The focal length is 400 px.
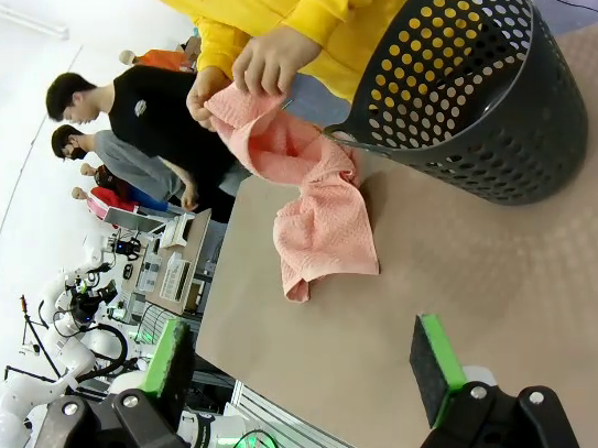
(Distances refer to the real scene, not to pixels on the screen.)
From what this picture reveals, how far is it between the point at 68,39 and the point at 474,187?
15.164 feet

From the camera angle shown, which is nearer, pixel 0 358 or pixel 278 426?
pixel 278 426

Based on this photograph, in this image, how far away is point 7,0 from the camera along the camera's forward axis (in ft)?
9.844

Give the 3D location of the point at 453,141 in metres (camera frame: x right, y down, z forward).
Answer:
(0.130, -0.069, 0.313)

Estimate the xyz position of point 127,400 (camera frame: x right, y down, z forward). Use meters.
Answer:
(-0.046, 0.048, 0.094)

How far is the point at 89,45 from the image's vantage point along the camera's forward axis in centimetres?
371.4

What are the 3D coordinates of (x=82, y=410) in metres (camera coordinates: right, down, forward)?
(-0.057, 0.050, 0.087)

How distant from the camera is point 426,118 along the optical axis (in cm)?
49.6

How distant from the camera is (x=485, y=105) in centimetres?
50.7

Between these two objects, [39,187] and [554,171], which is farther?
[39,187]

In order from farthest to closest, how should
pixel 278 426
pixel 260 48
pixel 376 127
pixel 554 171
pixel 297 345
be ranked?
pixel 278 426 > pixel 297 345 > pixel 260 48 > pixel 376 127 > pixel 554 171

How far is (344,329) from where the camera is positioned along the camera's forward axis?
2.129 ft

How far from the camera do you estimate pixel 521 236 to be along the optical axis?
426 millimetres

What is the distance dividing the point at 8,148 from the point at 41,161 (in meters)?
0.406

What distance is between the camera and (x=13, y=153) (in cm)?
324.7

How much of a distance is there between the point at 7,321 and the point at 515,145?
4319 mm

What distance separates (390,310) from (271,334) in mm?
350

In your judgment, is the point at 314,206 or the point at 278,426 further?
the point at 278,426

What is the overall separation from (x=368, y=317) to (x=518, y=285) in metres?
0.259

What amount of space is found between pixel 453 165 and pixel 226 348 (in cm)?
83.5

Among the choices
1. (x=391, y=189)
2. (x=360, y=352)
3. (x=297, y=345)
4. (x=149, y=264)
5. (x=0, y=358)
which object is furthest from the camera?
(x=0, y=358)

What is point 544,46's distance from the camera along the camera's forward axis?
266 millimetres

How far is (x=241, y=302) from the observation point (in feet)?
3.370
